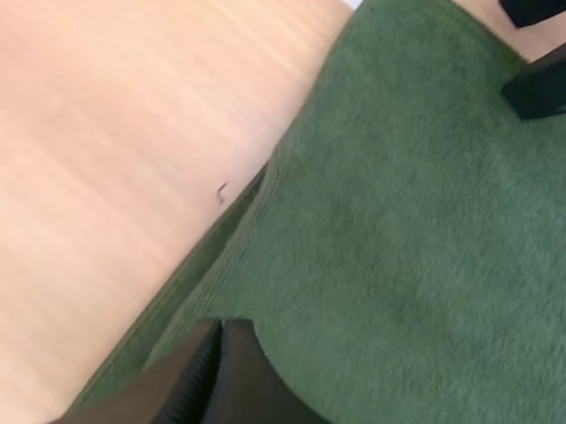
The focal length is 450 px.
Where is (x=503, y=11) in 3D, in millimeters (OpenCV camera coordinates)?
(126, -114, 257)

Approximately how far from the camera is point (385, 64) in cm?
21.7

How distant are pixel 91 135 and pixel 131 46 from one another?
4.7cm

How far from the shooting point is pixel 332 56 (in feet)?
0.704

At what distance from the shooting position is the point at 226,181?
0.628ft

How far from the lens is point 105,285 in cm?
16.9

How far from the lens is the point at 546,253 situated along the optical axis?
0.206 m

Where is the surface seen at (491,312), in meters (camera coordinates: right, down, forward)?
(0.091, 0.044, 0.193)

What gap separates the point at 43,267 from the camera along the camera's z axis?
16.5cm

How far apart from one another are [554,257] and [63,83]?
0.232 meters

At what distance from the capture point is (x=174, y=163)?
18.8cm

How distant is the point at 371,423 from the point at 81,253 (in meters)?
0.132

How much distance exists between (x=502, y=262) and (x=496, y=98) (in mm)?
82

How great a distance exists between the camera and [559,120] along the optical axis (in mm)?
223

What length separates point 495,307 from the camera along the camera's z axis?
0.194m

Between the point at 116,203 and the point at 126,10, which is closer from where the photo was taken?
the point at 116,203

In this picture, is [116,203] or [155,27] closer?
[116,203]

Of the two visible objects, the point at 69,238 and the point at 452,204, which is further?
the point at 452,204

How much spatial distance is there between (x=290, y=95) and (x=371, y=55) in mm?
45

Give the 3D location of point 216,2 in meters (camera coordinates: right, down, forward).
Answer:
(-0.032, -0.101, 0.215)

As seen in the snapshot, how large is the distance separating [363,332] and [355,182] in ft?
0.209
